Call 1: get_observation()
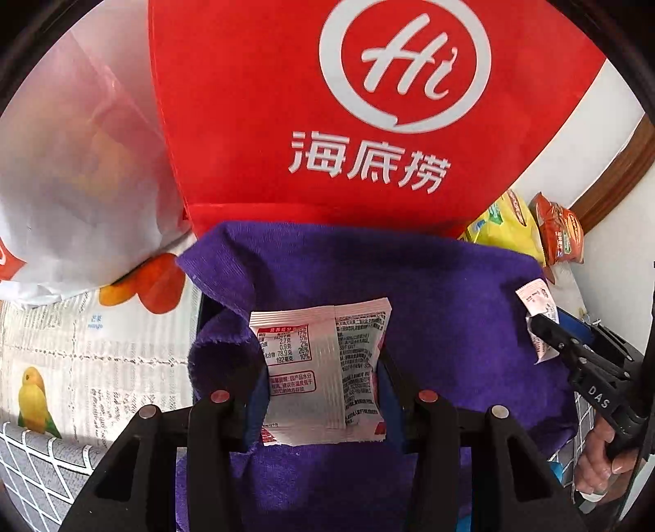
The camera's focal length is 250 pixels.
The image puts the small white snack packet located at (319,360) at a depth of 0.103 m.
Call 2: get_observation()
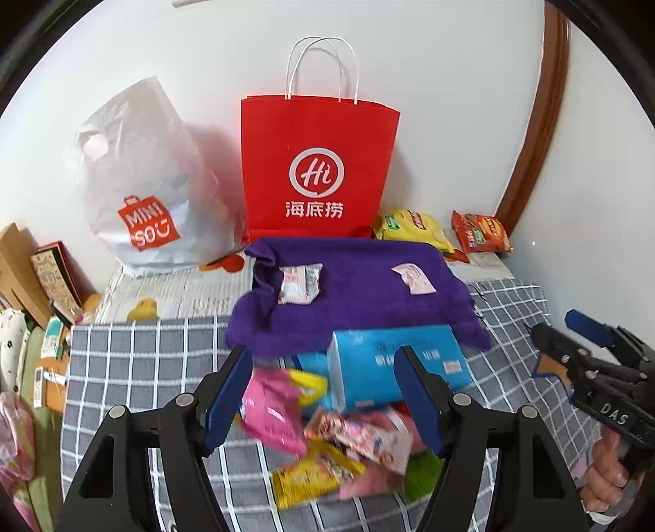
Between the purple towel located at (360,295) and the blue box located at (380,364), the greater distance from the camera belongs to the purple towel.
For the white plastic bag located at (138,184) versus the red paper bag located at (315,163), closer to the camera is the white plastic bag.
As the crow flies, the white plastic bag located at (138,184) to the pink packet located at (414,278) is 0.450 m.
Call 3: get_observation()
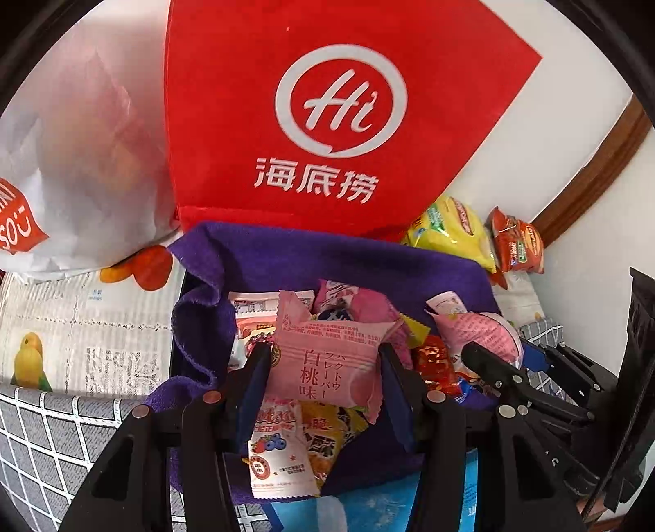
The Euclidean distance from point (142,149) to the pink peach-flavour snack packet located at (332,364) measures 0.214 m.
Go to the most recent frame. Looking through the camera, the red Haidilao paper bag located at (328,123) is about 0.140 m away.
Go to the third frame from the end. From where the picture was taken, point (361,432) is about 0.106 m away.
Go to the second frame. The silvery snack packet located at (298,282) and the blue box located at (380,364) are 0.178 m apart.
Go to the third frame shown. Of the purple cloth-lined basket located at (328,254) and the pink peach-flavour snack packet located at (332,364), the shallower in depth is the pink peach-flavour snack packet.
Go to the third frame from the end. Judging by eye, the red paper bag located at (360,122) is 0.104 m from the camera.
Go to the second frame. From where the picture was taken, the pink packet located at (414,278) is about 0.408 m away.
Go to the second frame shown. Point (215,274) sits 0.397 m from the camera.
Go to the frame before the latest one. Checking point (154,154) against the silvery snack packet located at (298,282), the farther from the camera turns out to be the silvery snack packet located at (298,282).
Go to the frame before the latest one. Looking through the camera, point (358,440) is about 0.199 m away.
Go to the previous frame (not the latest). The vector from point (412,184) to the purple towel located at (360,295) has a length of 0.309 m.
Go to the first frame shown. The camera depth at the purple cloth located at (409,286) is 0.192 m.
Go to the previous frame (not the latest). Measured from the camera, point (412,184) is 0.516 m away.
